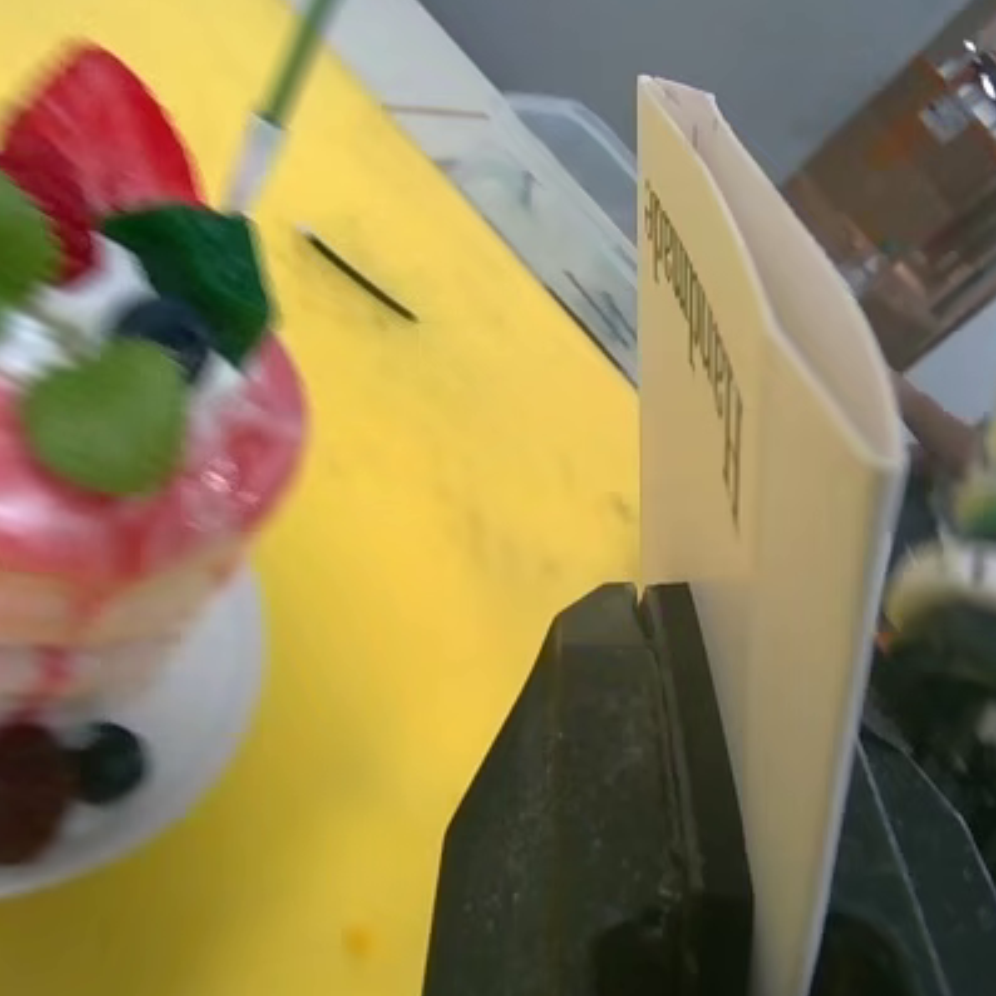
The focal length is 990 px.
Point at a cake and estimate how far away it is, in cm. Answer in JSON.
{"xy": [11, 530], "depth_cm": 11.9}
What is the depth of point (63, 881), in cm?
16.2
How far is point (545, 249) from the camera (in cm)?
52.7
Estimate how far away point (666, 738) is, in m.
0.065
